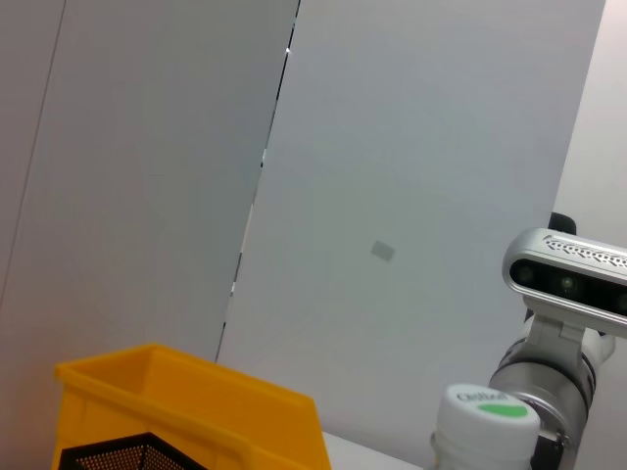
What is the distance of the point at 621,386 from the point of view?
7.408ft

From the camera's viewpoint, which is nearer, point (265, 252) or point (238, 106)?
point (238, 106)

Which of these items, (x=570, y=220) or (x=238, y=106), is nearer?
(x=238, y=106)

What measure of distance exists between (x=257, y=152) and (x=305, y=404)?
0.388 m

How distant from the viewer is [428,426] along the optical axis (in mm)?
806

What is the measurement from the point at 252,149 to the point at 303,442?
1.330ft

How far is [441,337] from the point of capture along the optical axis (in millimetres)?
802

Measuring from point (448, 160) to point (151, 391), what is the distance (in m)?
0.473

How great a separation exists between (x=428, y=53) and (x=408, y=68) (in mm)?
32

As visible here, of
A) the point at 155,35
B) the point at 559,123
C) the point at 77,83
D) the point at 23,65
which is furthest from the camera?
the point at 559,123

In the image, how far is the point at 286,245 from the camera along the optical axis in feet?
2.751

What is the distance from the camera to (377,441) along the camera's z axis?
0.819 metres

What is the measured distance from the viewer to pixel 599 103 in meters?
2.238

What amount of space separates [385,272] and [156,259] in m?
0.316

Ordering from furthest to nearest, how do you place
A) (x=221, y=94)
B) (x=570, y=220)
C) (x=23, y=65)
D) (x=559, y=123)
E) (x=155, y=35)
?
(x=570, y=220)
(x=559, y=123)
(x=221, y=94)
(x=155, y=35)
(x=23, y=65)

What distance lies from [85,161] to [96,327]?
0.169m

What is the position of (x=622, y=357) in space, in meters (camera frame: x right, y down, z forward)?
(1.181, 0.452, 2.257)

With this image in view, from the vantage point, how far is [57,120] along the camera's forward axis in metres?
0.484

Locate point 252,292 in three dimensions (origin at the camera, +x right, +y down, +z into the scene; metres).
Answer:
(-0.078, 0.078, 0.848)

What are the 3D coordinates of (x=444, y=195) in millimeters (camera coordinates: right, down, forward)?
(184, -56, 799)

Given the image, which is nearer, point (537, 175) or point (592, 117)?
point (537, 175)

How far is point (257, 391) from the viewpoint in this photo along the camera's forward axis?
567 millimetres

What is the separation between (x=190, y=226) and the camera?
2.314 feet
